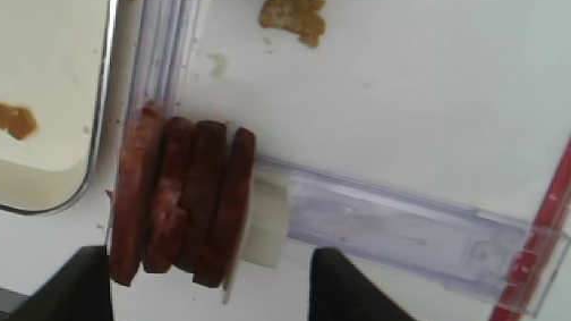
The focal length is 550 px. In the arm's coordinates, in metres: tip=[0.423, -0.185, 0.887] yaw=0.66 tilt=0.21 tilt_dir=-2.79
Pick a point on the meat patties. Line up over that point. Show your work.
Meat patties: pixel (182, 212)
Spot straight below the gripper: (255, 165)
Gap right in the image ≈ -0.022 m
Gap up in the image ≈ -0.013 m
Image right, in the arm's axes = (cos(yaw), sin(yaw)) = (cos(0.66), sin(0.66)) = (0.790, 0.613)
Image up, in the arm's axes = (-sin(yaw), cos(yaw)) = (-0.613, 0.790)
Move = gap right · image right + gap up · image up = -0.022 · (0.790, 0.613) + (-0.013) · (-0.613, 0.790) = (-0.009, -0.024) m
New position = tip + move = (0.423, -0.185) + (-0.009, -0.024) = (0.414, -0.209) m
Length of the move = √((-0.009)² + (-0.024)²) = 0.026 m
Lined up before moving (within 0.02 m)? 0.026 ≥ 0.02, so no
